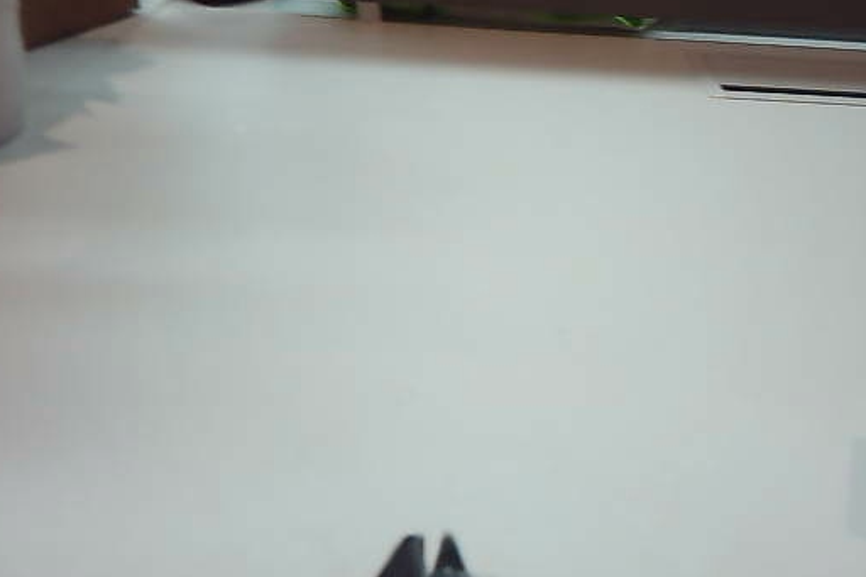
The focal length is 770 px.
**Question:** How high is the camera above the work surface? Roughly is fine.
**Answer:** approximately 22 centimetres

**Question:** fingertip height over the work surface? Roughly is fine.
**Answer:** approximately 14 centimetres

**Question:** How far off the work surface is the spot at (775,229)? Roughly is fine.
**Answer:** approximately 0 centimetres

